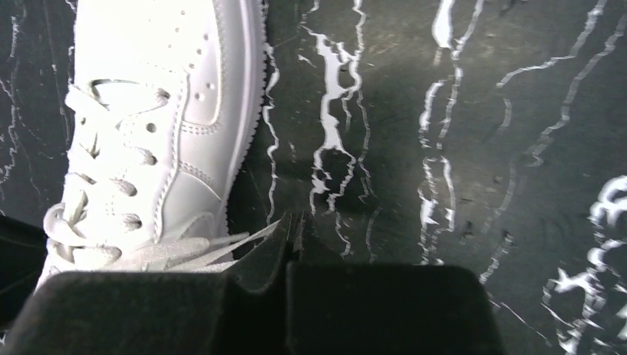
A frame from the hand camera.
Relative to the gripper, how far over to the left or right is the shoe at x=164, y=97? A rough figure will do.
left 2 inches
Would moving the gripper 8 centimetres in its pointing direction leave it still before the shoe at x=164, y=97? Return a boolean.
false
